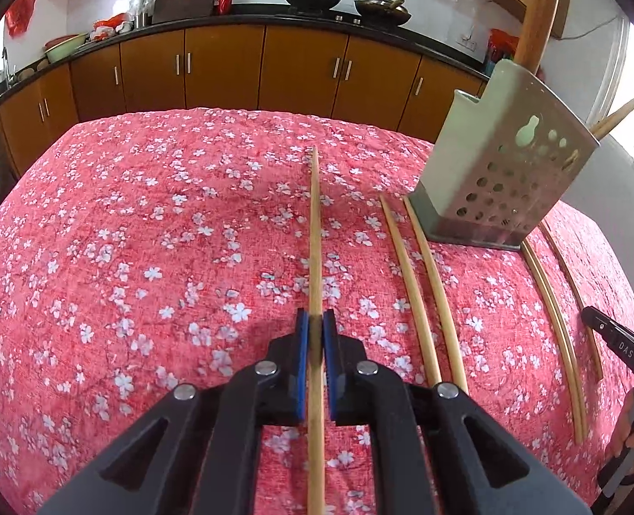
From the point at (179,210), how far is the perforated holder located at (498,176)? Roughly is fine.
0.23 metres
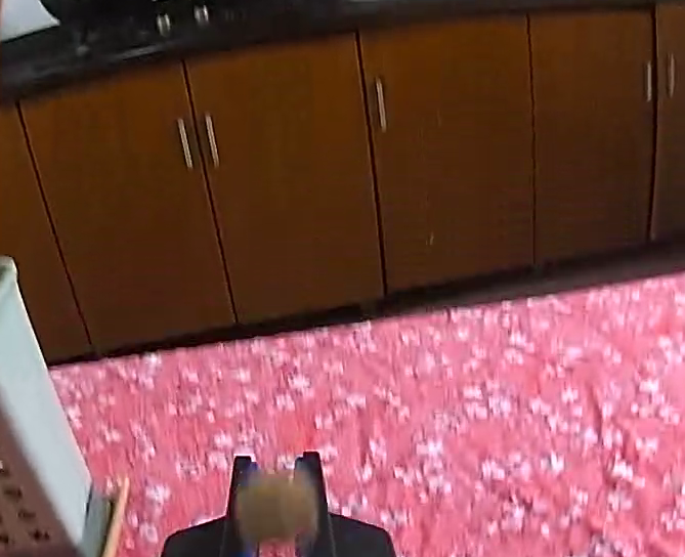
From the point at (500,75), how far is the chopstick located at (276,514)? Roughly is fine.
1.51 metres
